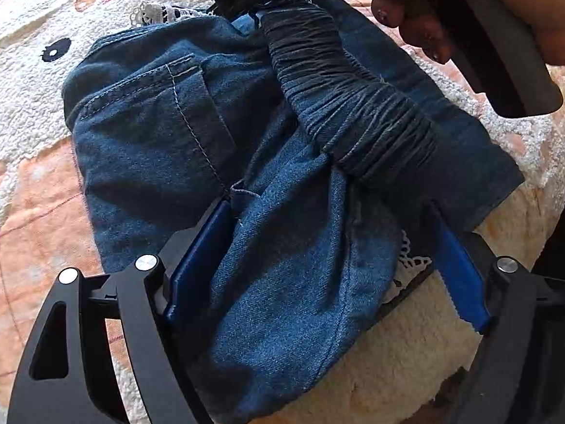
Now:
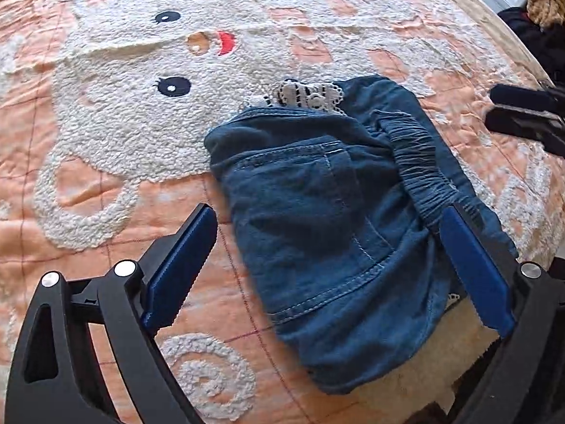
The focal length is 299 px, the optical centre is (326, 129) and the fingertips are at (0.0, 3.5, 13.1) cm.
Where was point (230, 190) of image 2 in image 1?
[75, 150]
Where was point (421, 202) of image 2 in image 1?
[308, 111]
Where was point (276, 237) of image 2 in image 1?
[118, 206]
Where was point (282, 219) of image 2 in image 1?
[123, 182]
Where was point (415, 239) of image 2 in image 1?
[298, 174]
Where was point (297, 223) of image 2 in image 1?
[142, 187]
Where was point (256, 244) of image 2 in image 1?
[100, 216]
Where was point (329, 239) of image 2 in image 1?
[188, 204]
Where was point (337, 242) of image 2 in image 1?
[199, 207]
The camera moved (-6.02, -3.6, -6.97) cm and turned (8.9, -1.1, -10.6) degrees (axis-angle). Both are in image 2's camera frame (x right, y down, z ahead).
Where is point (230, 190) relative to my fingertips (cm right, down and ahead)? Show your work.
In image 1: (75, 150)
Lens distortion: too large to triangulate
Depth by eye ~ 17.7 cm
Right of the camera ~ -5.9 cm
Down from the camera ~ 3.8 cm
From the fingertips = (right, down, depth) - fingertips = (-5.9, 3.8, 17.7) - (0.0, 3.5, 13.1) = (-5.9, 0.3, 4.6) cm
Is that point where the fingertips would close? no
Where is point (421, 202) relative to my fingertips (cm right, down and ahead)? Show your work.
In image 1: (308, 111)
Lens distortion: small
Without the rotation = (308, 111) rotated by (-8.9, 1.1, 10.6) degrees = (313, 155)
Parallax in x = 313 - 421 = -108 px
Pixels from centre = 313 - 326 = -13 px
Depth = (focal length * move right - pixels from centre * move ahead) / parallax = (299 * (-6.02) - (-13) * (-6.97)) / (-108) = (-1799.98 - 90.61) / (-108) = -1890.59 / (-108) = 17.5 cm
Right of the camera ~ 5.9 cm
Down from the camera ~ 4.5 cm
From the fingertips = (right, down, depth) - fingertips = (5.9, 4.5, 17.5) - (0.0, 3.5, 13.1) = (5.9, 1.0, 4.4) cm
Is that point where the fingertips would close? no
